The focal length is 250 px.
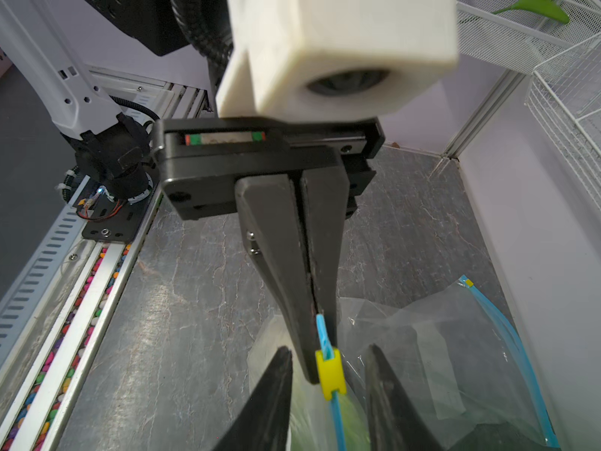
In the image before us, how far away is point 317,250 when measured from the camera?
10.8 cm

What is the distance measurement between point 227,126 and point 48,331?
1.456 ft

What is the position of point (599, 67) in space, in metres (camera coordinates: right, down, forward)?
(0.496, -0.243, 0.361)

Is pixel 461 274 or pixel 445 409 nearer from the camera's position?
pixel 445 409

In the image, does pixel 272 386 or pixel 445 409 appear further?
pixel 445 409

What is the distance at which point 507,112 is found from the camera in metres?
0.566

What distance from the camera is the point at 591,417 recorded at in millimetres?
358

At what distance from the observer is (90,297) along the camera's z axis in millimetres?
404

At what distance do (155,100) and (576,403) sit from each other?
994 millimetres

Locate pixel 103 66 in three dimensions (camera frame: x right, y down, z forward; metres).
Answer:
(-0.466, -0.354, 0.645)

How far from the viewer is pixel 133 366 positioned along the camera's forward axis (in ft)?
1.208

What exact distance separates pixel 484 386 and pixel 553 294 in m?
0.212

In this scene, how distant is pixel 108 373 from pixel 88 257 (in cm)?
17.0

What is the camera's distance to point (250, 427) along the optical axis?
6.4cm

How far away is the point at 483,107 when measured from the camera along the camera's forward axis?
0.609 meters

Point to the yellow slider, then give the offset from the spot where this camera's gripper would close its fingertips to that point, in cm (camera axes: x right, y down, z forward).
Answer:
(330,374), offset (0.1, 0.4, 0.0)

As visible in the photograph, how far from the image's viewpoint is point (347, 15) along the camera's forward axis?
0.138ft

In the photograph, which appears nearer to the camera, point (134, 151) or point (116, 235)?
point (134, 151)
